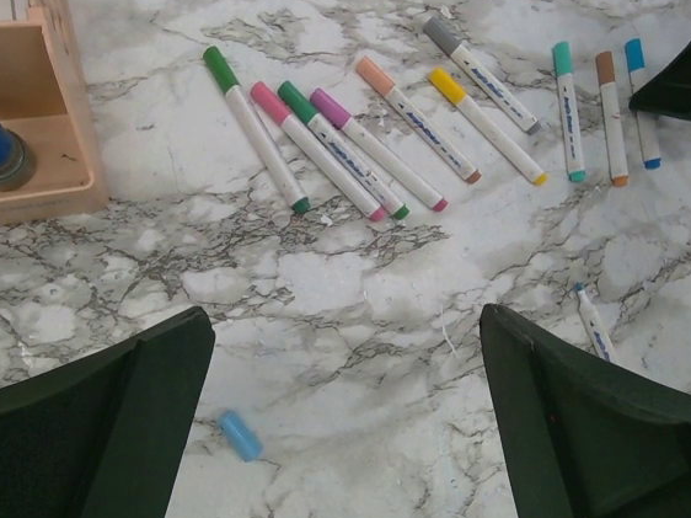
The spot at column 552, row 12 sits 41.6 centimeters from the camera.
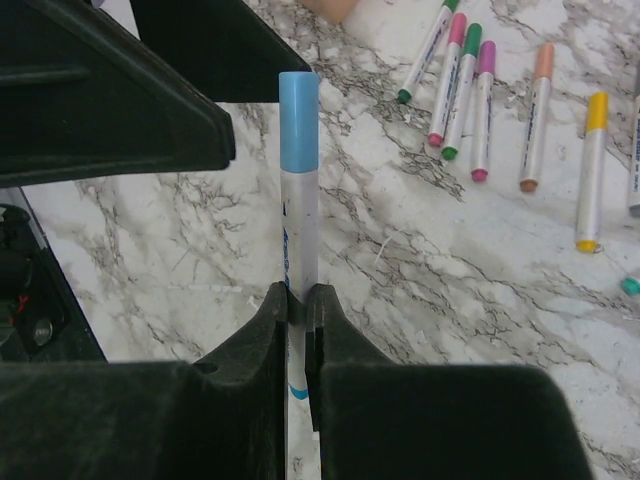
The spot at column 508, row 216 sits 31.1 centimeters from the camera.
